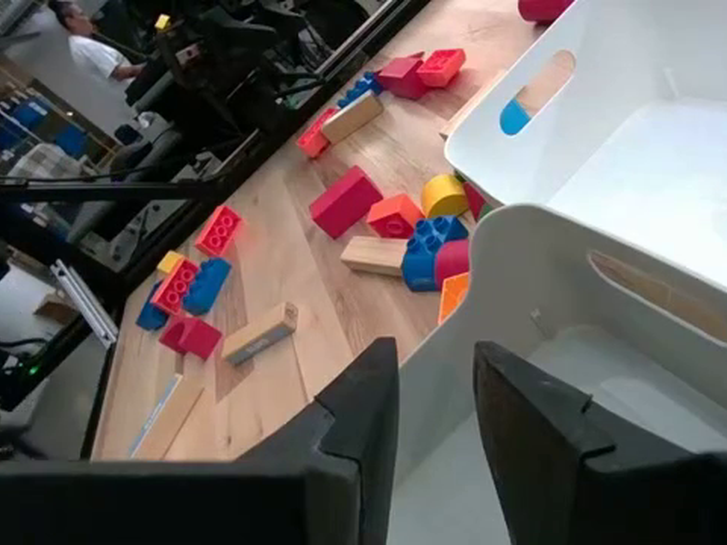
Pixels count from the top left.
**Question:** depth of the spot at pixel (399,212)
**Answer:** Approx. 35.8 centimeters

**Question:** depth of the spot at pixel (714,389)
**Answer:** Approx. 16.6 centimeters

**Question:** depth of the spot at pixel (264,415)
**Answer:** Approx. 35.7 centimeters

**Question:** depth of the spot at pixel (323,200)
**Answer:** Approx. 44.4 centimeters

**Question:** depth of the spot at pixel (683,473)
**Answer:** Approx. 4.0 centimeters

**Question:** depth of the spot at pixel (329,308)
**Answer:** Approx. 38.0 centimeters

